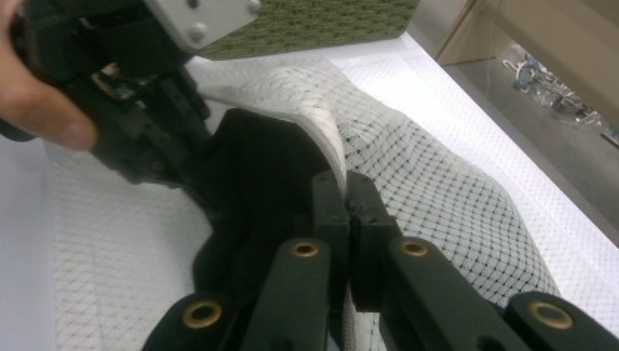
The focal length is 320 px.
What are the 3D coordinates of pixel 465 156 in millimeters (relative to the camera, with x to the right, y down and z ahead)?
(169, -21, 346)

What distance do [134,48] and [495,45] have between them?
175.6 centimetres

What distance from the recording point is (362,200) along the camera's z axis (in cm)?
8.9

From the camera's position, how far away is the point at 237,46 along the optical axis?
13.12 inches

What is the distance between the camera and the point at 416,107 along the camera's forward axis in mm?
371

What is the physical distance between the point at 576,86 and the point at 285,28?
1.272 meters

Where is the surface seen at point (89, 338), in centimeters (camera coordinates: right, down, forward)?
(-12.5, 9.3, 18.2)

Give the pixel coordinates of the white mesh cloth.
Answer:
(440, 197)

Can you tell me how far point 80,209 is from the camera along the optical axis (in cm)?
21.9

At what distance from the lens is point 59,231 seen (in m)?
0.209

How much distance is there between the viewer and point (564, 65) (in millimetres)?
1136

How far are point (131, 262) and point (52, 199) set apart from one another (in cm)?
7.2

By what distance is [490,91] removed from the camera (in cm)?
146.8

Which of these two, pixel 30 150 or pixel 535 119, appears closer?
pixel 30 150

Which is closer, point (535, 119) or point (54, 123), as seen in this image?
point (54, 123)

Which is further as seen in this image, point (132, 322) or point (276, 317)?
point (132, 322)

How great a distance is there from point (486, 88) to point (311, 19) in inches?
55.42

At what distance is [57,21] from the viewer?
12.2cm
